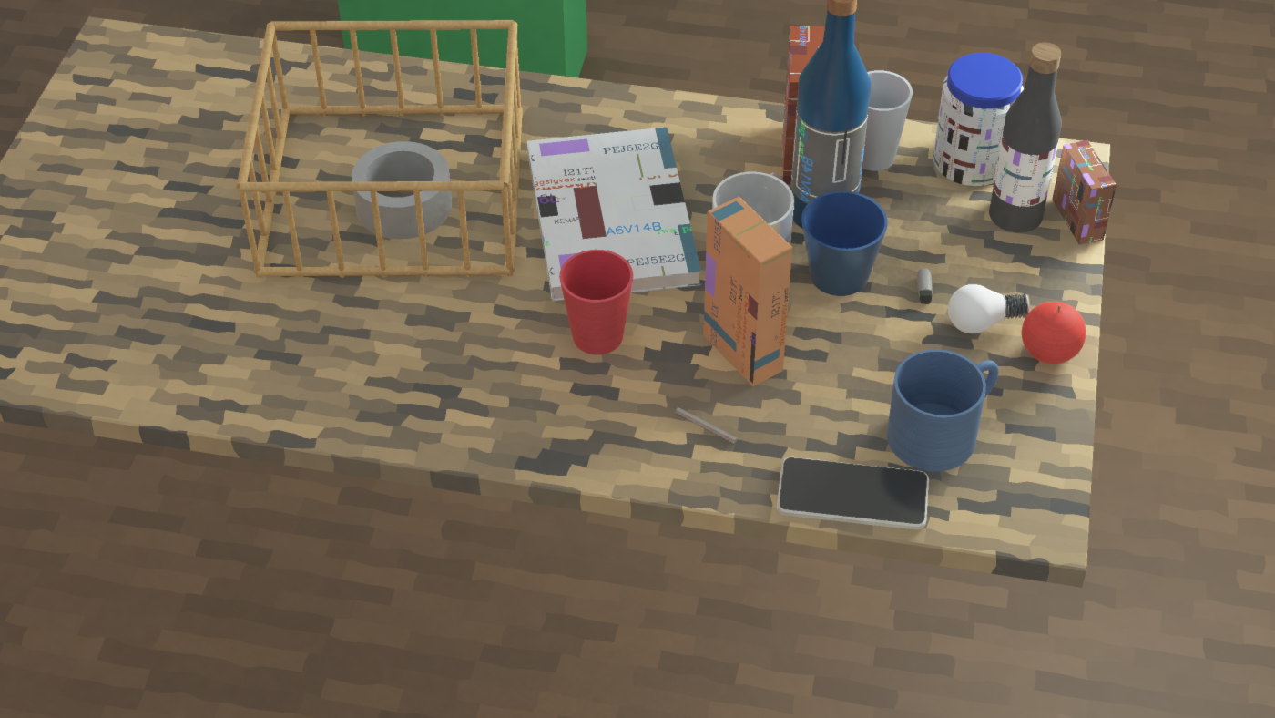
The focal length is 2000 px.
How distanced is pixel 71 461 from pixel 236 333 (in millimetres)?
1019

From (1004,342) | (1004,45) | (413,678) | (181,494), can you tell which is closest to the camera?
(1004,342)

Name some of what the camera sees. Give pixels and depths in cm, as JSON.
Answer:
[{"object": "cup", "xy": [885, 118], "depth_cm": 222.2}]

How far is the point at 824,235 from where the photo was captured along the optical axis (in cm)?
217.6

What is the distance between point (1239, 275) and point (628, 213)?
1.46 metres

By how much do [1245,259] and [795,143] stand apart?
1.42 meters

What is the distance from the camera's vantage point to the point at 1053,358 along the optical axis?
2061 millimetres

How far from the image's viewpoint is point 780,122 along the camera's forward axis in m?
2.35

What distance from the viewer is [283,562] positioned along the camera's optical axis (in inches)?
114.18

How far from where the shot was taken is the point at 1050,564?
6.293ft

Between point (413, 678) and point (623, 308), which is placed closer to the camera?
point (623, 308)

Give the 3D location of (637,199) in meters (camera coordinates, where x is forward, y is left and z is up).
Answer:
(2.230, 0.001, 0.178)

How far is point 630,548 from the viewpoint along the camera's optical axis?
9.568 ft

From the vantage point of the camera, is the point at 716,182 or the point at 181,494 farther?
the point at 181,494

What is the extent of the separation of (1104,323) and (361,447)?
1586 millimetres

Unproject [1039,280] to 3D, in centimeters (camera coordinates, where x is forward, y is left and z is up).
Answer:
(217.3, -43.6, 8.5)

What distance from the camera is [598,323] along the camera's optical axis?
2.06 metres

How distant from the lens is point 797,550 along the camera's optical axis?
291.2 centimetres
